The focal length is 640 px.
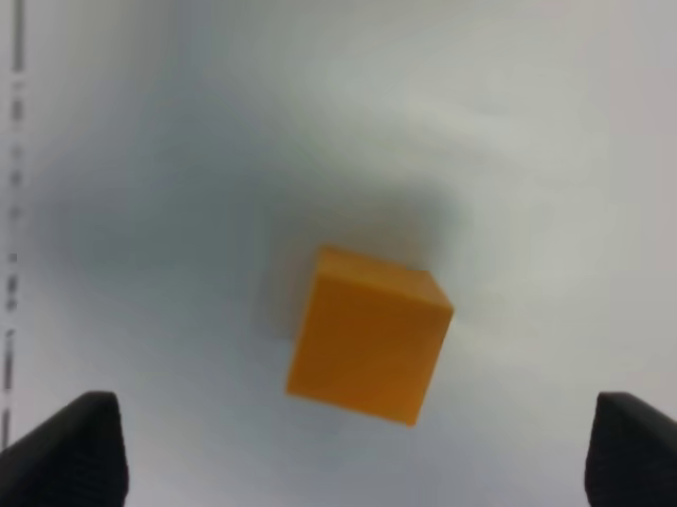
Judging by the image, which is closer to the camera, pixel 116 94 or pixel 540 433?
pixel 116 94

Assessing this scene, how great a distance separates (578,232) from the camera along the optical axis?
0.228 meters

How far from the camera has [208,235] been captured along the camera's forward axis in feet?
0.710

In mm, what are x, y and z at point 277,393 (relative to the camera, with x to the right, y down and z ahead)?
(-24, 49, 233)

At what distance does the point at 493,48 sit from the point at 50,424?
6.79 inches

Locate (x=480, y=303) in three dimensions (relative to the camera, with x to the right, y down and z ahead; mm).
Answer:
(50, 17, 233)

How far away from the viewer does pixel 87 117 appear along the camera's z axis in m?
0.206

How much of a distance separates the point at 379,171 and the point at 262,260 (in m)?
0.051

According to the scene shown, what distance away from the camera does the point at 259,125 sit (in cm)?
21.6

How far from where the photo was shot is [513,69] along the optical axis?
213 millimetres

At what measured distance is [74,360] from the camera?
0.229m

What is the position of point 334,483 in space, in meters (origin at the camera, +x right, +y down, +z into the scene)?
(-0.004, 0.085, 0.244)

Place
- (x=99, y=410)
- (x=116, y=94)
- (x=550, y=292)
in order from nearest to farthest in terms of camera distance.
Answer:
(x=99, y=410), (x=116, y=94), (x=550, y=292)

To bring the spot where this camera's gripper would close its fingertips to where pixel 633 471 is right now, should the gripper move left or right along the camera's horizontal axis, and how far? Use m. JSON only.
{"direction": "right", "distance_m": 0.044}

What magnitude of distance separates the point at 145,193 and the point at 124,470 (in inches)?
4.33

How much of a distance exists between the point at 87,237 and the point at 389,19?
4.84 inches

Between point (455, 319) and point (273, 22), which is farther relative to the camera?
point (455, 319)

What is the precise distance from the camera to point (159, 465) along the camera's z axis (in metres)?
0.242

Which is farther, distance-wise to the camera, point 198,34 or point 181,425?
point 181,425

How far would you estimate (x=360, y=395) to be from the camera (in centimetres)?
19.1

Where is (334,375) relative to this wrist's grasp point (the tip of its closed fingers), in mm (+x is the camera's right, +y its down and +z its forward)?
(-6, 5, 66)

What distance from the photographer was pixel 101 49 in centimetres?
20.6

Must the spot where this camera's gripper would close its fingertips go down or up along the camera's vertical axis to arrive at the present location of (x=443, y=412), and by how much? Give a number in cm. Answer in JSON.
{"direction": "down", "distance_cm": 2.7}

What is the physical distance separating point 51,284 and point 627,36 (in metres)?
0.209

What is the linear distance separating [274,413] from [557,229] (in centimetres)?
12.2

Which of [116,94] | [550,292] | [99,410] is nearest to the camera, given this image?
[99,410]

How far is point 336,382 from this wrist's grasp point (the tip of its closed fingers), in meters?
0.067
